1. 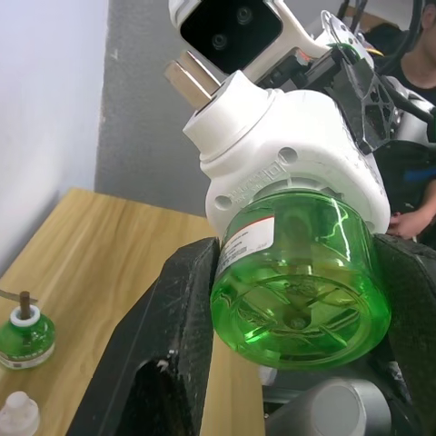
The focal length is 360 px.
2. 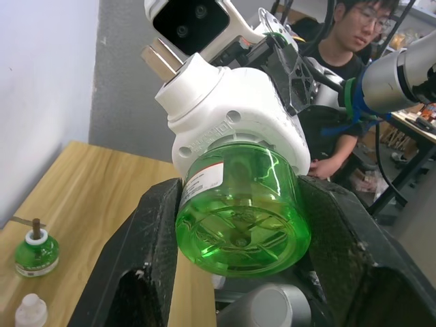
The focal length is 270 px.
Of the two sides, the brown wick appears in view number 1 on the left.
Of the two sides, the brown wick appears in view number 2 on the left.
